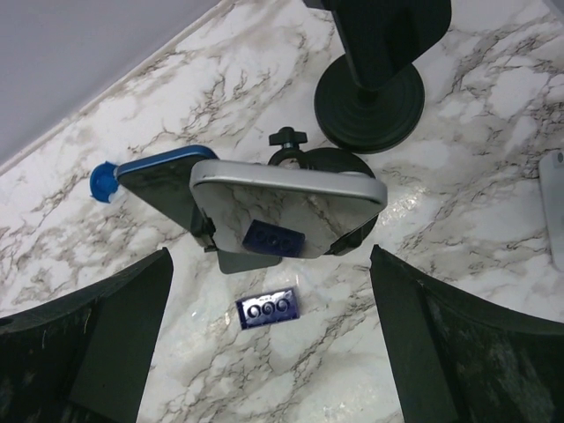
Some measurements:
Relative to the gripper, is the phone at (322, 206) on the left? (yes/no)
No
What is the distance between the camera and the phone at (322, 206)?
Approximately 12.8 centimetres
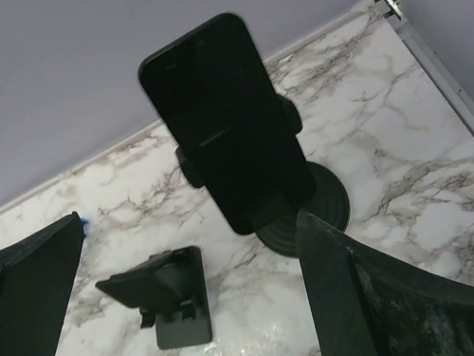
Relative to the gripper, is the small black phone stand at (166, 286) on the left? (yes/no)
Yes
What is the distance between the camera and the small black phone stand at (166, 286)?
Approximately 37.2 centimetres
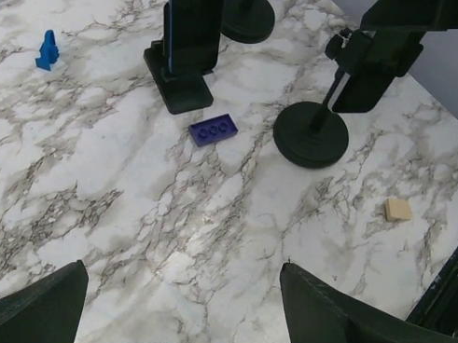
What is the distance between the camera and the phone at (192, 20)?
Approximately 43.8 centimetres
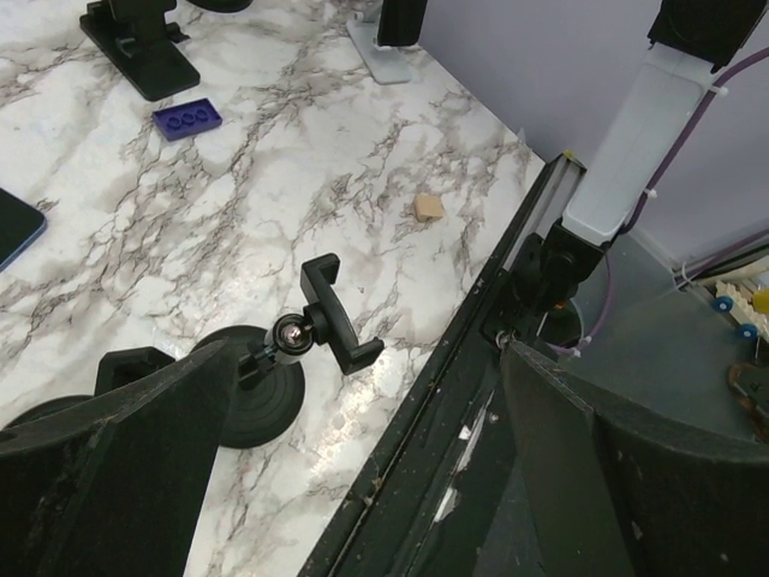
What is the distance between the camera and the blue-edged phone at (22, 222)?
Approximately 40.0 centimetres
